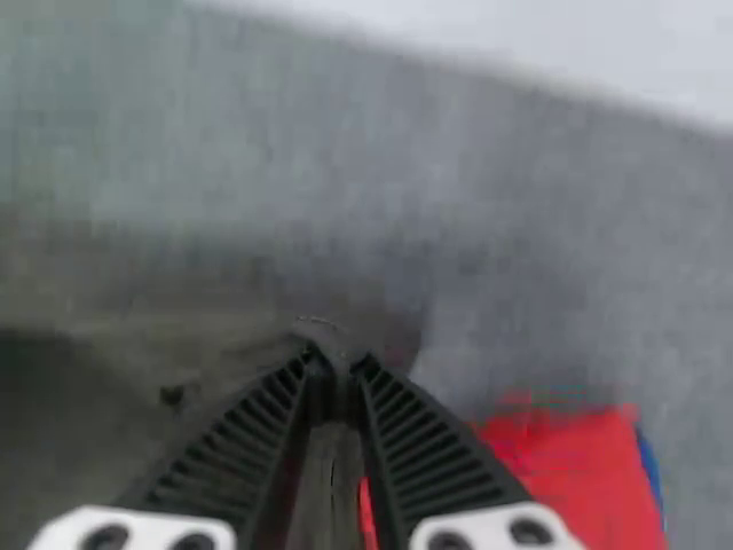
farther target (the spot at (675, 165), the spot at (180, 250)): the spot at (675, 165)
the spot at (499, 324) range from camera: 31.2 centimetres
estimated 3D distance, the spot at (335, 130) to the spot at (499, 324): 15.7 centimetres
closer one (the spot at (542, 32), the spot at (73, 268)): the spot at (73, 268)
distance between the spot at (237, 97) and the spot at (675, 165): 29.4 centimetres
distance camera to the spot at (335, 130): 32.2 centimetres
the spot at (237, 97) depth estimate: 31.6 centimetres
